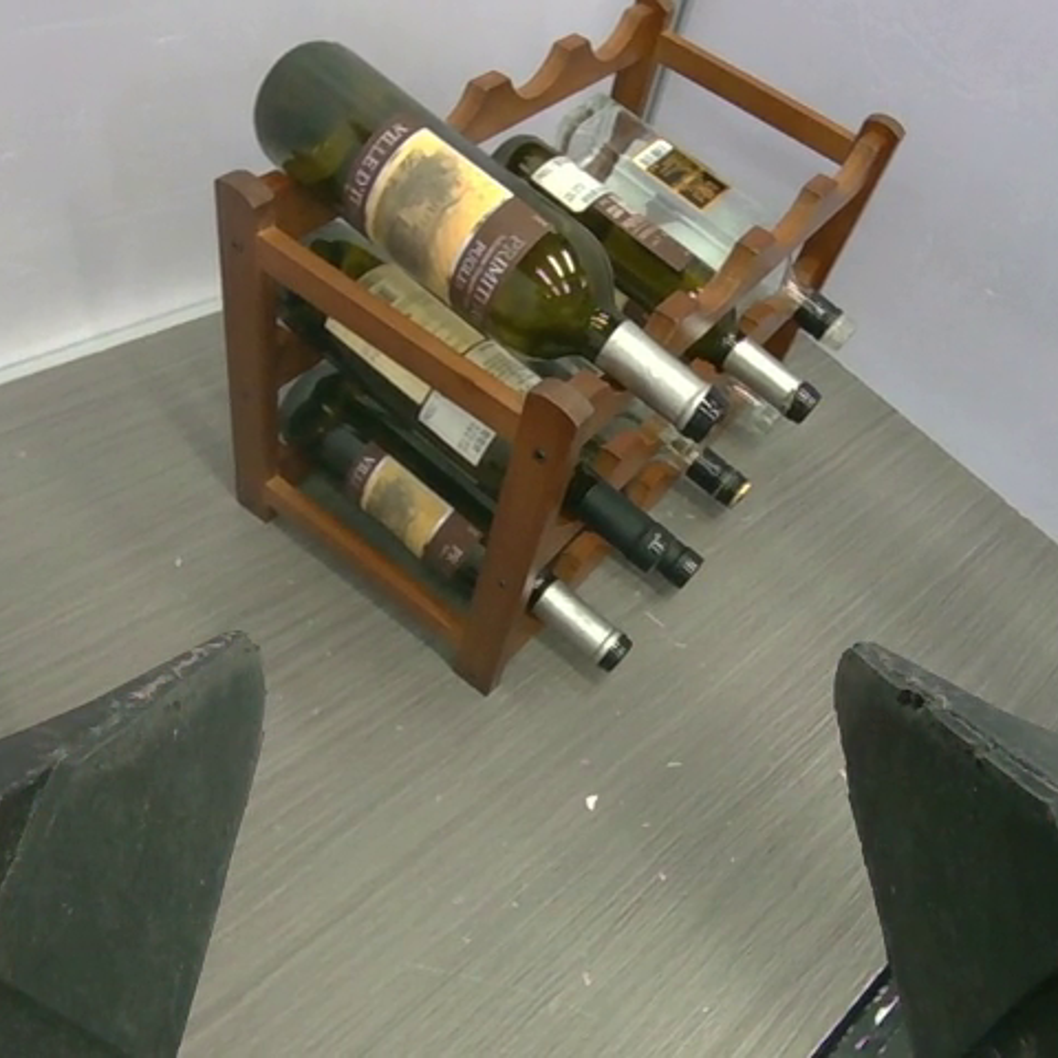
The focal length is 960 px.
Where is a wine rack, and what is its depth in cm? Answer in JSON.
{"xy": [552, 417], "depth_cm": 43.8}
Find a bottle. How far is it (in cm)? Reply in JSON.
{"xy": [468, 230], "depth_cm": 46.1}
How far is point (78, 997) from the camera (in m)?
0.093
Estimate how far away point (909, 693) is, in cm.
11.4
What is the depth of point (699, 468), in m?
0.755
